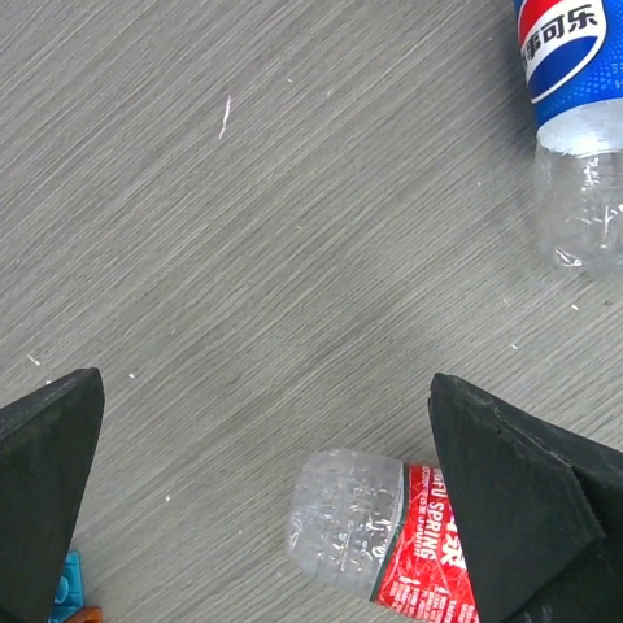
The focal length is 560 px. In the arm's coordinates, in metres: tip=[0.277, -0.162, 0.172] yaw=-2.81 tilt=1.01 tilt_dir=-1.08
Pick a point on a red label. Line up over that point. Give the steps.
Red label: pixel (425, 589)
Going straight down, the gripper lands at: (337, 382)
Offset right in the picture ≈ 0.042 m
Offset up in the picture ≈ -0.084 m
Picture right, in the arm's axes = (cos(yaw), sin(yaw)) = (cos(-2.81), sin(-2.81)) = (-0.946, -0.326)
Picture up, in the arm's axes = (-sin(yaw), cos(yaw)) = (0.326, -0.946)
Move = offset right × picture right + offset up × picture up = 0.042 × (-0.946, -0.326) + (-0.084) × (0.326, -0.946) = (-0.067, 0.066) m
Target = tip + move = (0.277, -0.162) + (-0.067, 0.066) = (0.210, -0.096) m
Length of the move = √((-0.067)² + 0.066²) = 0.094 m
Lined up already (within 0.02 m)? 0.094 ≥ 0.02, so no
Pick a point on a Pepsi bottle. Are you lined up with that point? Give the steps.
Pepsi bottle: pixel (615, 175)
Going straight down, the gripper lands at: (337, 382)
Offset right in the picture ≈ 0.123 m
Offset up in the picture ≈ 0.083 m
Picture right, in the arm's axes = (cos(yaw), sin(yaw)) = (cos(-2.81), sin(-2.81)) = (-0.946, -0.326)
Picture up, in the arm's axes = (-sin(yaw), cos(yaw)) = (0.326, -0.946)
Move = offset right × picture right + offset up × picture up = 0.123 × (-0.946, -0.326) + 0.083 × (0.326, -0.946) = (-0.089, -0.119) m
Target = tip + move = (0.277, -0.162) + (-0.089, -0.119) = (0.188, -0.281) m
Length of the move = √((-0.089)² + (-0.119)²) = 0.149 m
Lined up (within 0.02 m)? 0.149 ≥ 0.02, so no
